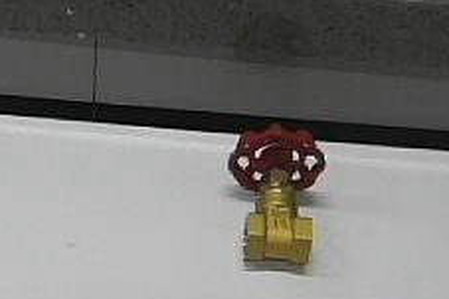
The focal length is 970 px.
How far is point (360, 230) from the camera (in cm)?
53.5
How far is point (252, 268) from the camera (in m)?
0.51
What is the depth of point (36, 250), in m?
0.50
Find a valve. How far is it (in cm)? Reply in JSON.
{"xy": [275, 161], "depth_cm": 52.8}
